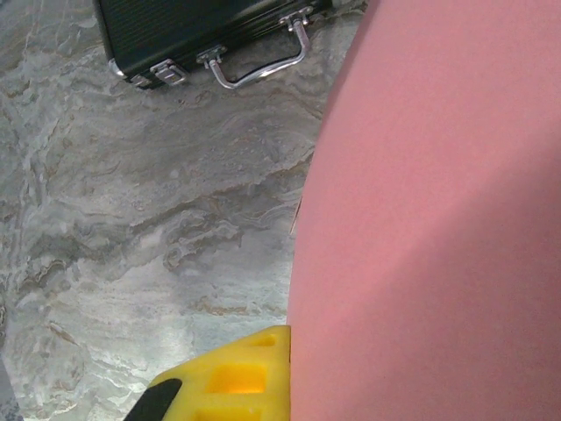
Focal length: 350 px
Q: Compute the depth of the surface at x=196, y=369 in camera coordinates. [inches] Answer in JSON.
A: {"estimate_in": 2.6}
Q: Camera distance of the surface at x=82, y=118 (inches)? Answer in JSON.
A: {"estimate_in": 17.3}
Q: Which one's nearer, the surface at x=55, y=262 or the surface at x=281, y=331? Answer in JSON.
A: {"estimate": "surface at x=281, y=331"}
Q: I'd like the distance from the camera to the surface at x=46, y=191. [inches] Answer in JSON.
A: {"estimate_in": 17.8}
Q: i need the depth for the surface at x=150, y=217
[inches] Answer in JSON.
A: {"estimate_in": 16.1}
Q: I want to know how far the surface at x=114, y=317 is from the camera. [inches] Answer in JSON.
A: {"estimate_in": 16.7}
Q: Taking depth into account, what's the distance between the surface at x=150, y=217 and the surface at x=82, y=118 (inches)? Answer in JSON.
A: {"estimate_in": 6.4}
